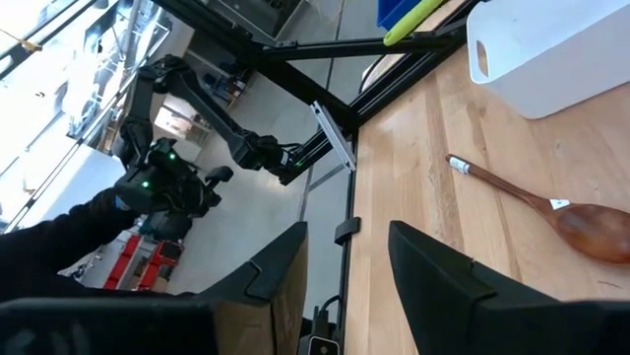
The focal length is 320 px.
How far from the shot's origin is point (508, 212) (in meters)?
0.309

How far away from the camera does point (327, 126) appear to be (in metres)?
0.614

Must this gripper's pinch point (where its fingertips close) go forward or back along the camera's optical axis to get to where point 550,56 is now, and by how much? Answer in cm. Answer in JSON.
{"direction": "forward", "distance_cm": 15.3}

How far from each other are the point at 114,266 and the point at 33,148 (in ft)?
6.248

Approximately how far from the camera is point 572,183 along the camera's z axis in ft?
0.894

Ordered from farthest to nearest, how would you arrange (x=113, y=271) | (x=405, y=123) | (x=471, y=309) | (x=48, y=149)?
(x=48, y=149) → (x=113, y=271) → (x=405, y=123) → (x=471, y=309)

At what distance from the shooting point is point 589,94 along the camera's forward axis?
28.7 centimetres

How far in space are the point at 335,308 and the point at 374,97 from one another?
0.400 meters

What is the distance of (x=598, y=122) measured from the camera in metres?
0.278

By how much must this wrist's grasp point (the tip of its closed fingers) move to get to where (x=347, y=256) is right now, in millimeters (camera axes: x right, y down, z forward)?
(38, 98, 382)

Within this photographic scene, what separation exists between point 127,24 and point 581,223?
5497 millimetres

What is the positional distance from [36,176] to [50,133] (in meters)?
0.598

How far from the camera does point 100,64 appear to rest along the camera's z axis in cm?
435.4

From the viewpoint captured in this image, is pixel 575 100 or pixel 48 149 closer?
pixel 575 100

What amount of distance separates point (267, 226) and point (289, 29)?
11.907 feet

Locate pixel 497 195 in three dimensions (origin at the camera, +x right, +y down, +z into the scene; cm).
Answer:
(18.6, 1.5, 32.6)

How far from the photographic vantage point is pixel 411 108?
20.68 inches

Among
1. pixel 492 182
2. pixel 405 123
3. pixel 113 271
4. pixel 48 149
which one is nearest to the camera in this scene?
pixel 492 182

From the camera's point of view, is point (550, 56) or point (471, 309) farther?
point (550, 56)

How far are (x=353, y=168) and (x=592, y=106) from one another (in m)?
0.356

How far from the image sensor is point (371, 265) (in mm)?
437

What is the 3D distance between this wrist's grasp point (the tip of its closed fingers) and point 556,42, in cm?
26.4

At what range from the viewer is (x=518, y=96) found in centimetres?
30.3

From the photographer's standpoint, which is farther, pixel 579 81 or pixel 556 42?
pixel 579 81

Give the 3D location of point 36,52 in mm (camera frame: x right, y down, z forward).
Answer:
(-2103, -962, 2394)

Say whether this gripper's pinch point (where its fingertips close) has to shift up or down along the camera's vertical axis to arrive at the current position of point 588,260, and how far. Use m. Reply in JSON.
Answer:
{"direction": "down", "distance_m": 0.042}

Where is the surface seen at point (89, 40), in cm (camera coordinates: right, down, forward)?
(-297.1, -182.6, 415.1)
